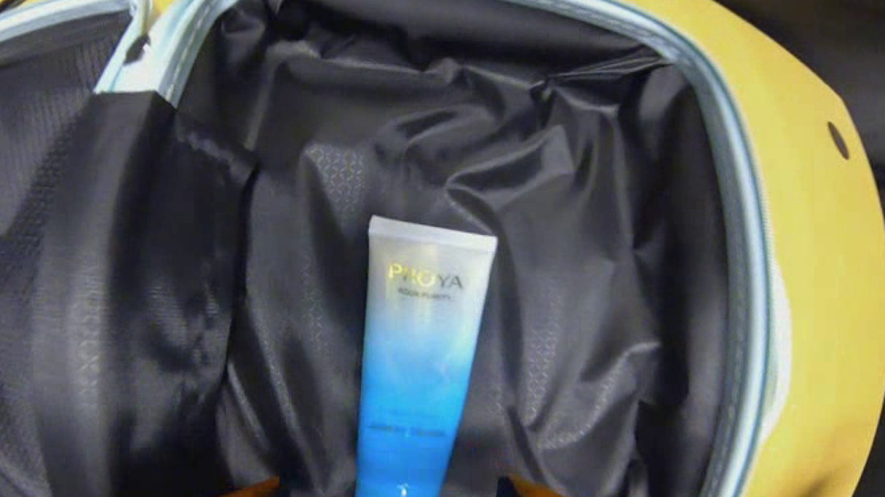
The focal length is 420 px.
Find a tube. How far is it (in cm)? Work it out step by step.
Location: (420, 377)
Edge pixels: (361, 371), (469, 391)
Span in the image = √((469 − 361)² + (391 − 371)²) = 110 px
Physical span ≈ 3.9 cm
Distance from the camera = focal length × physical span / span in the image = 420 × 3.9 / 110 = 14.9 cm
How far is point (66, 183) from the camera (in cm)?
8.4
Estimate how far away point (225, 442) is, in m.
0.14
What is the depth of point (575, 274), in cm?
17.2
